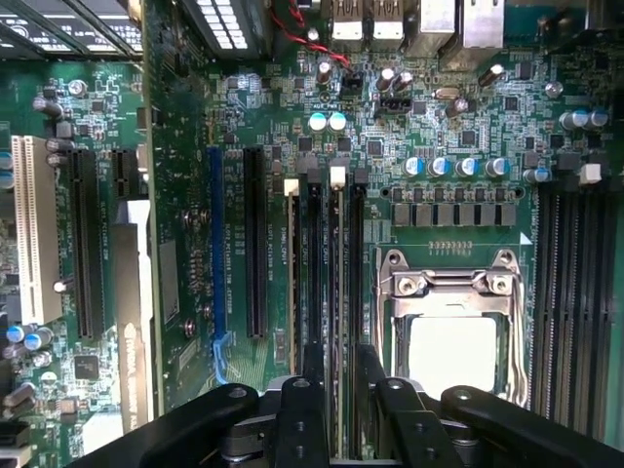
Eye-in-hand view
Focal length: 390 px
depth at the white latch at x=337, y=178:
16.9cm
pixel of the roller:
not in this picture
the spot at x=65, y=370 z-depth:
19.2cm
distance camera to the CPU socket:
18.6cm
